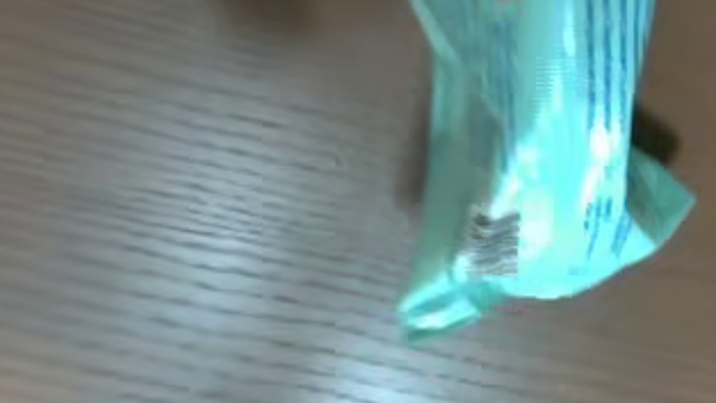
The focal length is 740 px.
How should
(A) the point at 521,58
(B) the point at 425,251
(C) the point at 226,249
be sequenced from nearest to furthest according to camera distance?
(A) the point at 521,58, (B) the point at 425,251, (C) the point at 226,249

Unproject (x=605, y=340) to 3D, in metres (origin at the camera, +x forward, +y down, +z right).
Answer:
(0.213, 0.042, 0.074)

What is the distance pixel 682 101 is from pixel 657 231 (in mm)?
41

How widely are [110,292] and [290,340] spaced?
0.048 meters

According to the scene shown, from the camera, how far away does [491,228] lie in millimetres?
153

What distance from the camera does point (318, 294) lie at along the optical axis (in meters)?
0.208

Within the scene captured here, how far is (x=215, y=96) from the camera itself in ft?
0.618

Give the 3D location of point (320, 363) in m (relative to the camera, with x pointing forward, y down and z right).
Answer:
(0.215, 0.046, -0.010)

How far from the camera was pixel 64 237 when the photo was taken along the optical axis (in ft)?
0.661

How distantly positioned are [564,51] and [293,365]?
0.404 feet

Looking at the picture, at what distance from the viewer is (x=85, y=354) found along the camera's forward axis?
214 mm

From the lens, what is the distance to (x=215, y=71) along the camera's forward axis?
18.6cm

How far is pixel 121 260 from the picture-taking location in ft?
0.669

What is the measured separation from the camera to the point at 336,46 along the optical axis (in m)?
0.184

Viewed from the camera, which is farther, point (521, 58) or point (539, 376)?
point (539, 376)

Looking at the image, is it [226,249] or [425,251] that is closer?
[425,251]

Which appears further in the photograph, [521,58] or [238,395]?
[238,395]

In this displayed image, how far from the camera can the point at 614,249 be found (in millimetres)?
162

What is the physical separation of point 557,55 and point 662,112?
0.225 feet

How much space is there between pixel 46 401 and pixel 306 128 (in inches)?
4.20

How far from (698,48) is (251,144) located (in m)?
0.118

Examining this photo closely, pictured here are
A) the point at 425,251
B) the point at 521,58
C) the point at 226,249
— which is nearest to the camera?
the point at 521,58

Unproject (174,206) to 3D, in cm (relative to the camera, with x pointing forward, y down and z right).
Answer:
(19.8, 0.1, -4.5)
